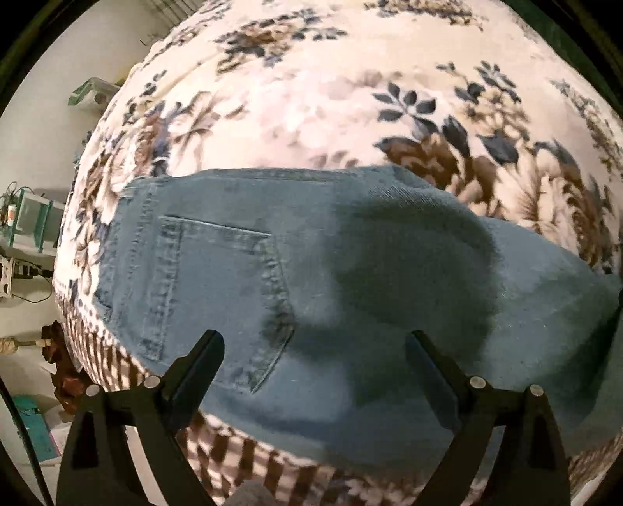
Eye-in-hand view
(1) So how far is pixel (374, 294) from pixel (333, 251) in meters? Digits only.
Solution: 0.043
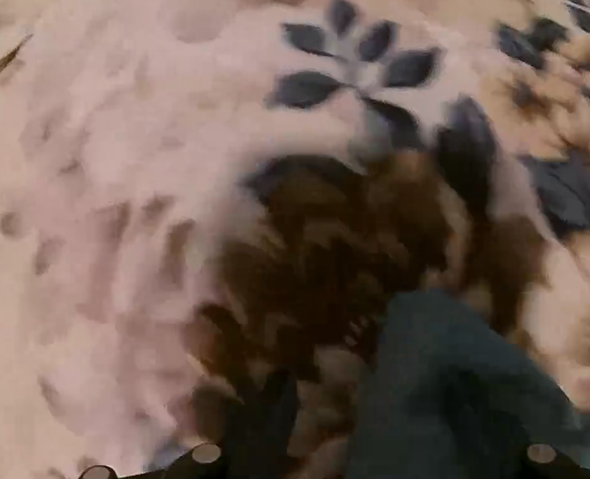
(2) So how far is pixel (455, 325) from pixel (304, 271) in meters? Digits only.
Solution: 0.066
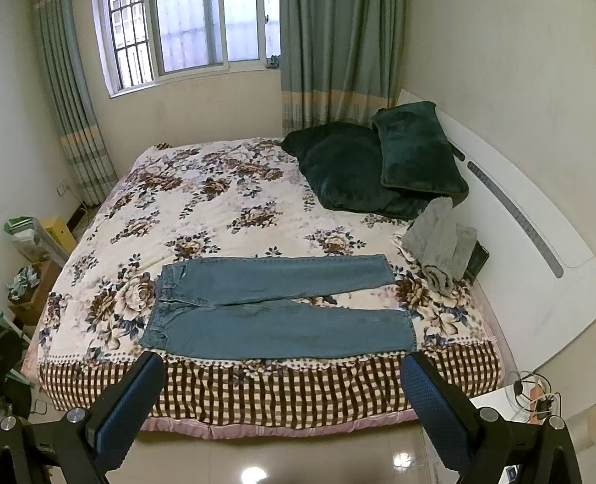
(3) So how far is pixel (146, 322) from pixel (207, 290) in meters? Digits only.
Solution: 0.268
